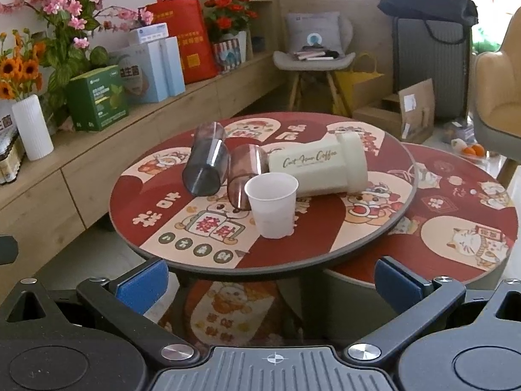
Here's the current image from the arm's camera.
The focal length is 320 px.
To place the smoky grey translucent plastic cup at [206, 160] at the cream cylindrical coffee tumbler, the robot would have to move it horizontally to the right in the image.
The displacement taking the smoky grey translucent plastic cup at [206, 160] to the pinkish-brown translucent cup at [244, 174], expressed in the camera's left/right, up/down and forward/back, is 7 cm to the right, 2 cm down and 6 cm back.
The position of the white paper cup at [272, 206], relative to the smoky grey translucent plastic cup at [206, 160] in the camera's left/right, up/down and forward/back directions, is 10 cm to the right, 6 cm down and 12 cm back.
